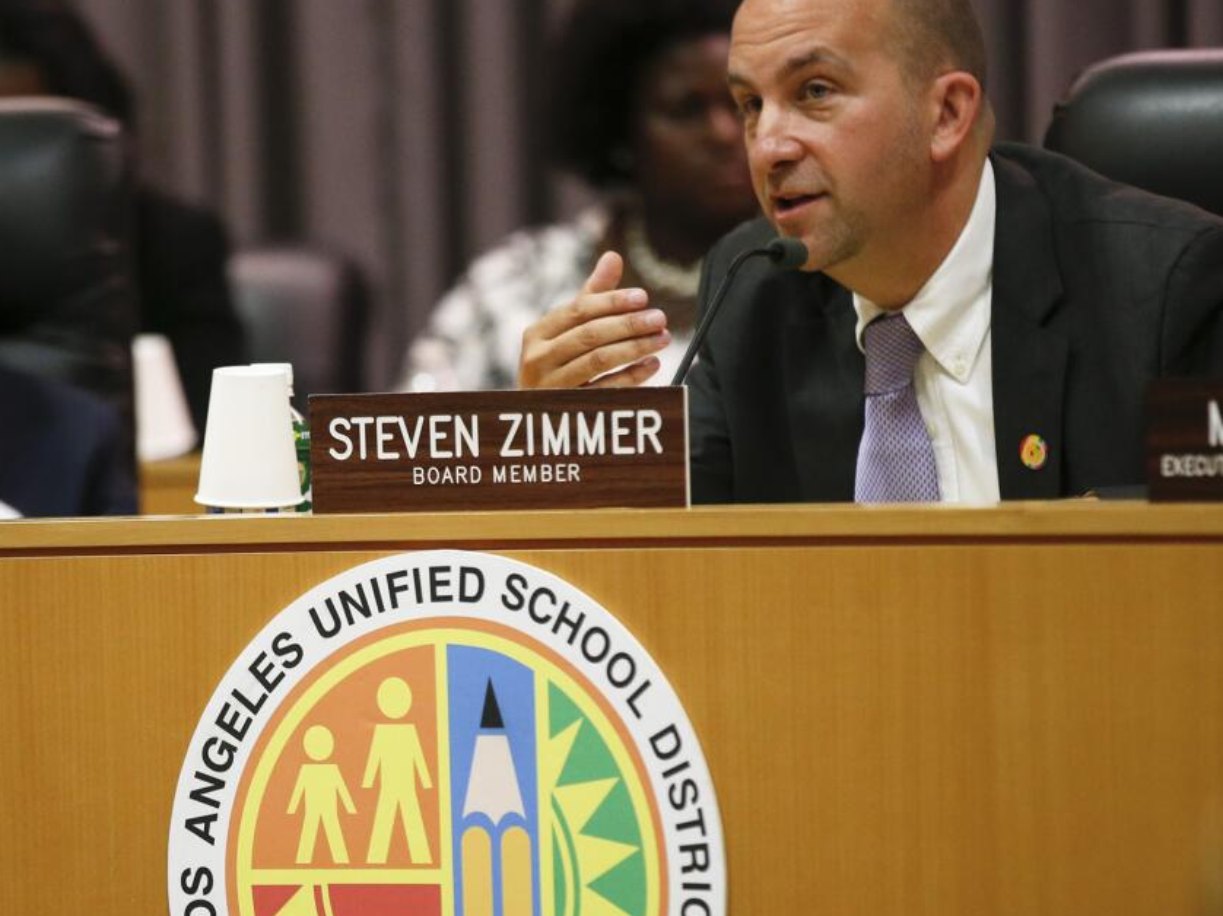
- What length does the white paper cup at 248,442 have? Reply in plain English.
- Roughly 0.3 feet at its longest.
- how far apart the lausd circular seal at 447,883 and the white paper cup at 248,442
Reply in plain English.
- Roughly 1.1 feet in a straight line.
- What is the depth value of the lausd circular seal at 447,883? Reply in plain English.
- The lausd circular seal at 447,883 sits about 6.0 feet away.
